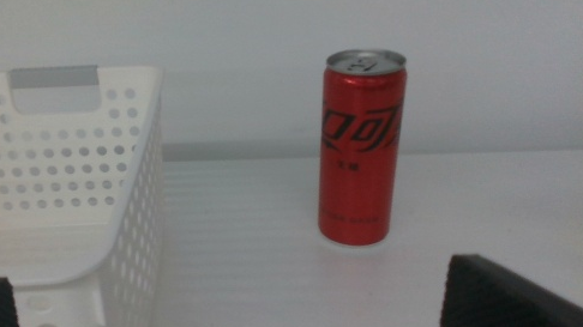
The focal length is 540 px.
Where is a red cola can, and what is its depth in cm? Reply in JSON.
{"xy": [366, 76], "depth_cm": 36.4}
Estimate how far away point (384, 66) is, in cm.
37.1
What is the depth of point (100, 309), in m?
0.226
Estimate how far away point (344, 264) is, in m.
0.433
